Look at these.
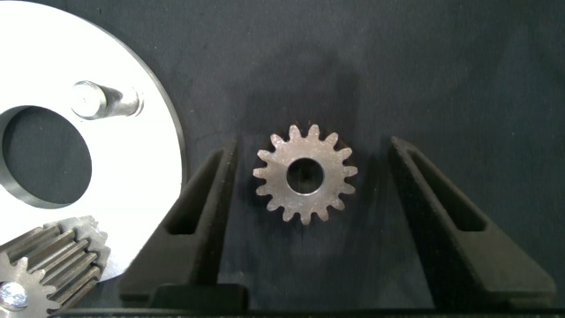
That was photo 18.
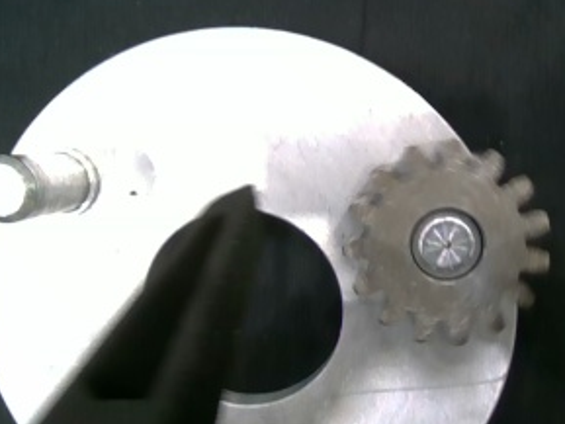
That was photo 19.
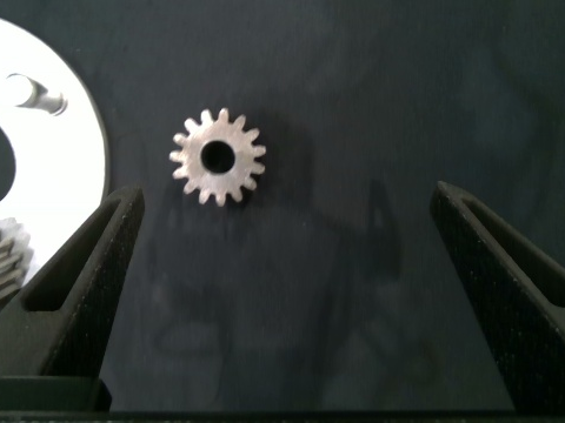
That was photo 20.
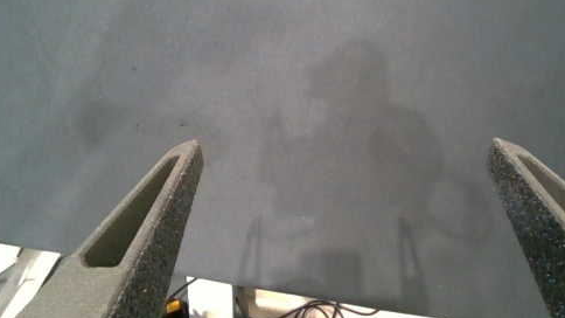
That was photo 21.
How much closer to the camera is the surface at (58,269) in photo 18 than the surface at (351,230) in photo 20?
2.9 in
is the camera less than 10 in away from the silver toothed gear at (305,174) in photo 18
Yes
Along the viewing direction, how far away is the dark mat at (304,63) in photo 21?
~11.4 in
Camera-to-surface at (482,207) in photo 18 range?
~5.5 in
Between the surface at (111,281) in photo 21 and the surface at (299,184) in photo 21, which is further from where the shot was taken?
The surface at (299,184) in photo 21
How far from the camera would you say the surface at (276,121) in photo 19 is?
~6.2 in
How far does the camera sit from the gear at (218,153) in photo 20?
~7.3 in
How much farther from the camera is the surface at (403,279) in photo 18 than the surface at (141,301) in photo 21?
2.7 in
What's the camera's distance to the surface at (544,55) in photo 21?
~11.0 in
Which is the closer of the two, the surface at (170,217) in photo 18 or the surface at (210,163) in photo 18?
The surface at (170,217) in photo 18
